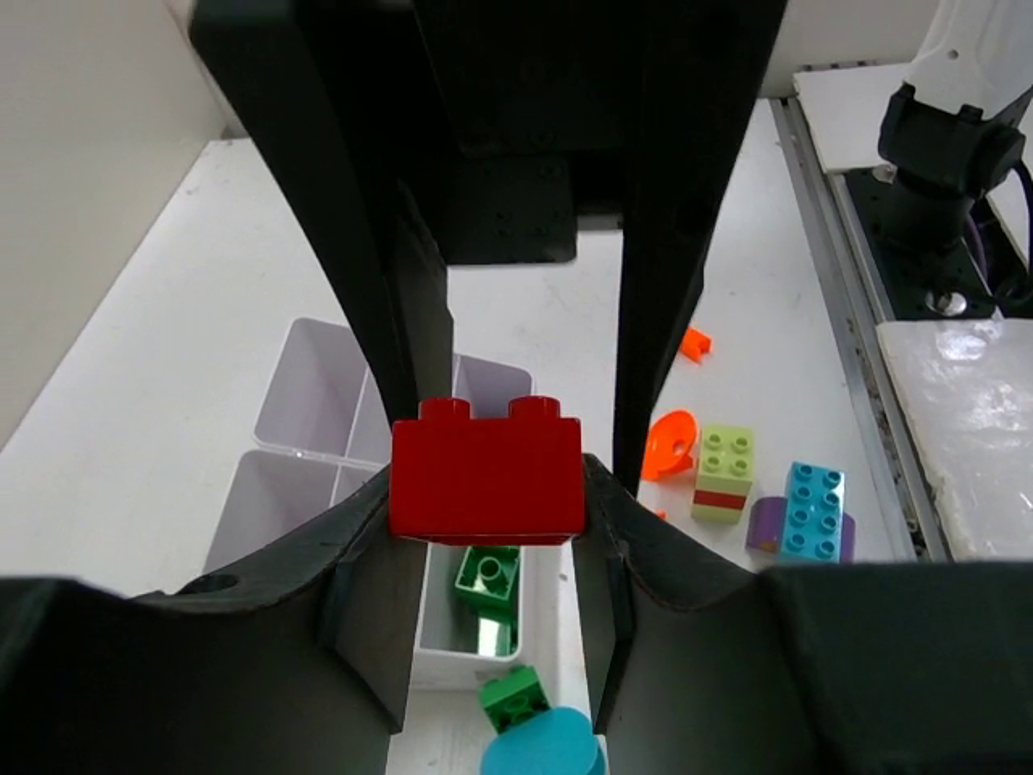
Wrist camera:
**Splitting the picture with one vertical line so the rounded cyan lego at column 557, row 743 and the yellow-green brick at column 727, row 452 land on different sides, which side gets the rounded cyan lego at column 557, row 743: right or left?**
left

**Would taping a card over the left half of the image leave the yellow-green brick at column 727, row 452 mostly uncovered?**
yes

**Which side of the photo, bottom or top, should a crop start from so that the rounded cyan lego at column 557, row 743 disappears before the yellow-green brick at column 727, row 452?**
bottom

